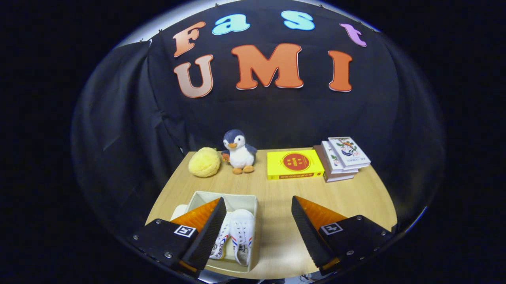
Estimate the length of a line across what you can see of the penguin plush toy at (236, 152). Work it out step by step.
Real size ~ 12.4 cm
Edge pixels: (228, 158), (250, 145)
Size in pixels = sqrt((250 - 228)**2 + (158 - 145)**2) = 26 px
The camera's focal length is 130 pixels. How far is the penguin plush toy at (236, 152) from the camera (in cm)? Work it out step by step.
Depth = focal length * real size / size in pixels = 130 * 12.4 / 26 = 62.0 cm
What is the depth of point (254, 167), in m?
0.654
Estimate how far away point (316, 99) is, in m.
0.651
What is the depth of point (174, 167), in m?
0.962
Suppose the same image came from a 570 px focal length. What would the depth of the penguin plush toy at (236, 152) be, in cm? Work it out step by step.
Depth = focal length * real size / size in pixels = 570 * 12.4 / 26 = 271.8 cm
